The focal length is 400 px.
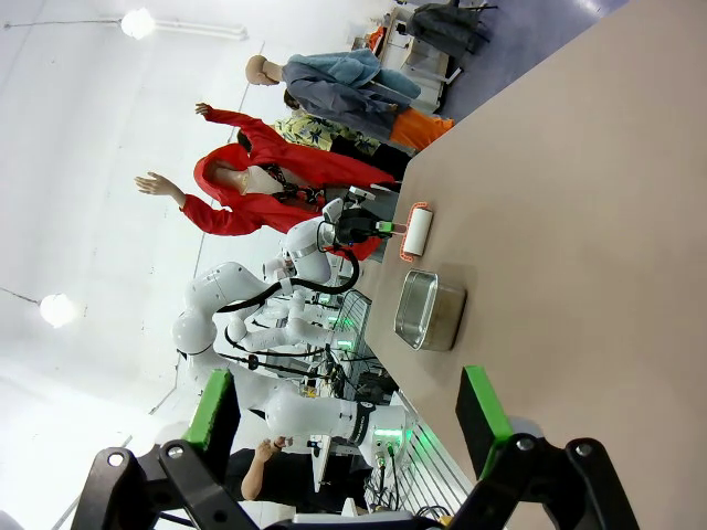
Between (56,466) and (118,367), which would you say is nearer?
(56,466)

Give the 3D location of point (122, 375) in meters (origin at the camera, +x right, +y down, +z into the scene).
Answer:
(-2.949, 1.325, 4.380)

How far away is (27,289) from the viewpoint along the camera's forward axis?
149.37 inches

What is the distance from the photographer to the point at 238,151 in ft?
5.971

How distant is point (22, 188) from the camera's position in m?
3.642

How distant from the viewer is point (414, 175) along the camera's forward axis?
1.132 m

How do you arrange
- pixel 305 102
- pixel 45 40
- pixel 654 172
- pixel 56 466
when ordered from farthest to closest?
pixel 45 40 > pixel 56 466 > pixel 305 102 > pixel 654 172

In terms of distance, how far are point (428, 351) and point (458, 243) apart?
205mm

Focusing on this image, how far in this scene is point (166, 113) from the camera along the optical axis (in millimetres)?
4341

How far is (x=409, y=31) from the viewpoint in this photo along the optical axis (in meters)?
3.638

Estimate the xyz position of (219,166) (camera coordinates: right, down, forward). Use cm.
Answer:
(-63.1, -49.1, 175.7)

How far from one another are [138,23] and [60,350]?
4.011 metres

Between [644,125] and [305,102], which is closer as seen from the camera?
[644,125]

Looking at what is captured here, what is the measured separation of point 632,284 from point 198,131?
5.075m

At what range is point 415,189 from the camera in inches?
42.89

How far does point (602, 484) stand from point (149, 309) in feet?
16.877

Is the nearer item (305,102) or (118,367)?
(305,102)

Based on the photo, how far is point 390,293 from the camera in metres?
1.091

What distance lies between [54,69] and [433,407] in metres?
5.666

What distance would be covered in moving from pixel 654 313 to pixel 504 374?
228 mm

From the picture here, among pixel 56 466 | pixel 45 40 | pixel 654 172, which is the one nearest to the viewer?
pixel 654 172

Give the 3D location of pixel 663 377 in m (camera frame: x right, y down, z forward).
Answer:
(0.234, 0.080, 0.232)

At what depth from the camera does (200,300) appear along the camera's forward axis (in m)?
1.026
